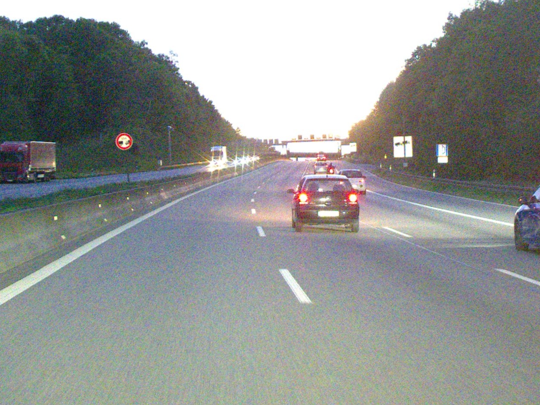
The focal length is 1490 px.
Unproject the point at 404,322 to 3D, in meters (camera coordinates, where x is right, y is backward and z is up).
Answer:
(1.38, -15.38, -1.23)

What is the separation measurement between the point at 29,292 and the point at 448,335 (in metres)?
6.48

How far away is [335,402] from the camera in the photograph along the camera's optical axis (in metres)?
10.1

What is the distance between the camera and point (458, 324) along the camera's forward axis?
15373mm

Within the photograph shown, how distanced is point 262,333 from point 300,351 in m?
1.43

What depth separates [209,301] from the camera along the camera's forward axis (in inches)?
700

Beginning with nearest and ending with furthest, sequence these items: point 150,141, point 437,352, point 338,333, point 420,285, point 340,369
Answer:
point 340,369 → point 437,352 → point 338,333 → point 420,285 → point 150,141

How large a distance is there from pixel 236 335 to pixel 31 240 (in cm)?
1178

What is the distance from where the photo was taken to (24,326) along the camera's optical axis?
14745 mm

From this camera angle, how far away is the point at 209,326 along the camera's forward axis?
1490 centimetres

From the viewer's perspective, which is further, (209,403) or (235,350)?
(235,350)

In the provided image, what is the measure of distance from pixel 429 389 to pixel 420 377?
61cm

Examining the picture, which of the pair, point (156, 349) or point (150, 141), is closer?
point (156, 349)

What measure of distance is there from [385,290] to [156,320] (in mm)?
4763

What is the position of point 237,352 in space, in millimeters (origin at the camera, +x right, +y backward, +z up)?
(-275, -12754, -1275)

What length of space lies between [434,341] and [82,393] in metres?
4.48

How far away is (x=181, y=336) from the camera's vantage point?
14.0 meters

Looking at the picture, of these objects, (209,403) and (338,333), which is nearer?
(209,403)

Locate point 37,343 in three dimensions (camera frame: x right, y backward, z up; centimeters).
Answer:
(-210, -1338, -127)

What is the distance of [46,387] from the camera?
417 inches

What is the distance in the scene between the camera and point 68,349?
42.5 feet

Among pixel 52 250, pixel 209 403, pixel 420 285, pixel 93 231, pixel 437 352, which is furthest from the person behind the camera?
pixel 93 231

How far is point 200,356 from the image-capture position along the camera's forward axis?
1270cm
